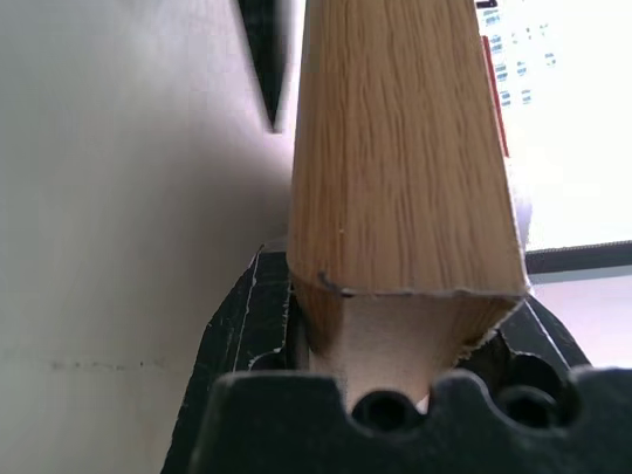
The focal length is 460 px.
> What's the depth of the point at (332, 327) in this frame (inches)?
2.5 inches
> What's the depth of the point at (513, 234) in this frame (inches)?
2.3 inches
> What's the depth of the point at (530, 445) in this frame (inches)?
2.1 inches
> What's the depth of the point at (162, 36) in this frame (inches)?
6.5 inches
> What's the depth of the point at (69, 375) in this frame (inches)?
4.4 inches
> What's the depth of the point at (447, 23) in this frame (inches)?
2.7 inches
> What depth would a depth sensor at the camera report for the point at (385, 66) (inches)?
2.6 inches
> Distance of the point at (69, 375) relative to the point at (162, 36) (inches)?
4.6 inches
